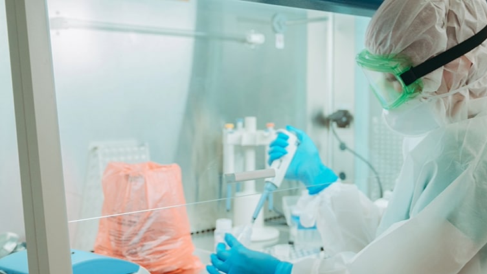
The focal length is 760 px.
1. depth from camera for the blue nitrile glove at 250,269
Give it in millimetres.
1627 millimetres
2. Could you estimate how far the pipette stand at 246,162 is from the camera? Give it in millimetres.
1954 millimetres
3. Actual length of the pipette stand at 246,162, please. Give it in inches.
14.0 inches
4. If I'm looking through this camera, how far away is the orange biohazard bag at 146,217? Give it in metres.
1.814 metres
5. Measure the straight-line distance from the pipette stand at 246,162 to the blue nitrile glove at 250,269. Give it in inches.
15.7 inches
